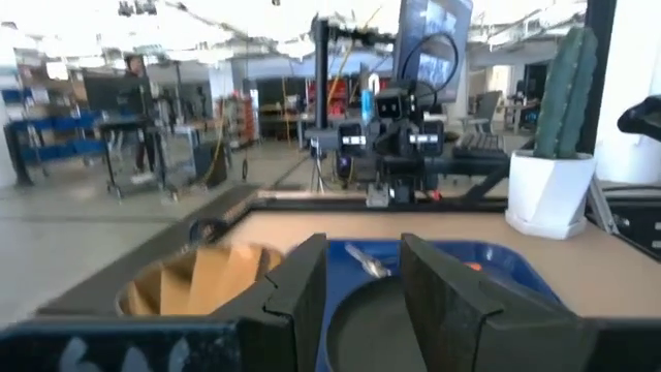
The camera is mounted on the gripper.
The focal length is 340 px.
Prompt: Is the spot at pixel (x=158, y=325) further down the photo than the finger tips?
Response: Yes.

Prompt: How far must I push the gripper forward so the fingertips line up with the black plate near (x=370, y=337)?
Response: 16.4 cm.

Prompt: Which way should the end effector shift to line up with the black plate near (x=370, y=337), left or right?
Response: Right.

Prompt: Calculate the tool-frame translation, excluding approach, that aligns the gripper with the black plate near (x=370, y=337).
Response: Right by 2.6 cm, down by 19.6 cm.

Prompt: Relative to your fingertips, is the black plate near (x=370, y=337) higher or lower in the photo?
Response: Lower.

